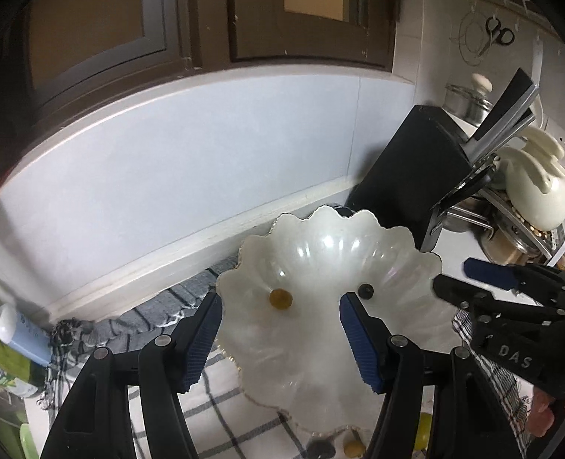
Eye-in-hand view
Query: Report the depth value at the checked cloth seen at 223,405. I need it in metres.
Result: ~0.194m
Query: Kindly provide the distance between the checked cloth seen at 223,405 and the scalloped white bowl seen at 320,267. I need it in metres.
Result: ~0.221m
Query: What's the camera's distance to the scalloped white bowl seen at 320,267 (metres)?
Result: ~0.316m
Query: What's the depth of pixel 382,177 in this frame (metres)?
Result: ~0.310m
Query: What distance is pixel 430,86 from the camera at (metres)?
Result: ~0.353m
